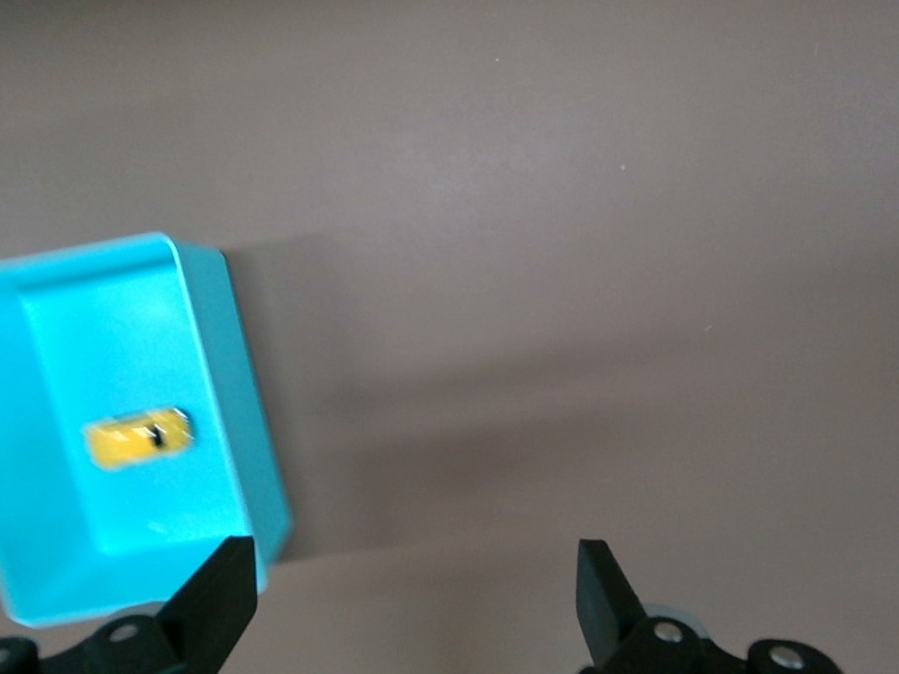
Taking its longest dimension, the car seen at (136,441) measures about 10cm.
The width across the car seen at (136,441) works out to 5cm.
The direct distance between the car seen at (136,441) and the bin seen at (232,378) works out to 14cm.
